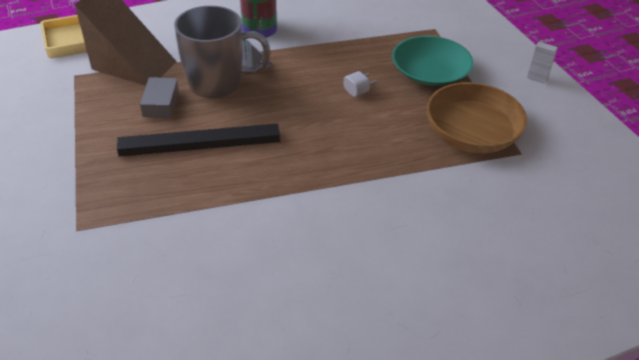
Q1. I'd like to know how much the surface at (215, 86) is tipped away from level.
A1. 81°.

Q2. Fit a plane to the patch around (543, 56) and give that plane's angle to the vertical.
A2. 0°.

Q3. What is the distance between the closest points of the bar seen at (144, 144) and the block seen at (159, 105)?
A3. 1.8 in.

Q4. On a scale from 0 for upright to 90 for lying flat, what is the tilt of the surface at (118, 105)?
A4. 90°.

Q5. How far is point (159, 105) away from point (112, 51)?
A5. 4.7 in.

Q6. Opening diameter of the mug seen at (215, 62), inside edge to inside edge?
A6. 3.2 in.

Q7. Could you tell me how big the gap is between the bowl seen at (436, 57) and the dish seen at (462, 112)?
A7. 0.2 in.

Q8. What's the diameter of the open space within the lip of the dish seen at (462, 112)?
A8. 4.9 in.

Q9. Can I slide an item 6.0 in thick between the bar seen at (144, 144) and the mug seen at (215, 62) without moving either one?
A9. No.

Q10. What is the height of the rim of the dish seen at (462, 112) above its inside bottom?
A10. 0.9 in.

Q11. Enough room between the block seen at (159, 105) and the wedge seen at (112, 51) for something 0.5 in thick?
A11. No.

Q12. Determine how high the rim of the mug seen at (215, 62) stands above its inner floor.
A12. 3.6 in.

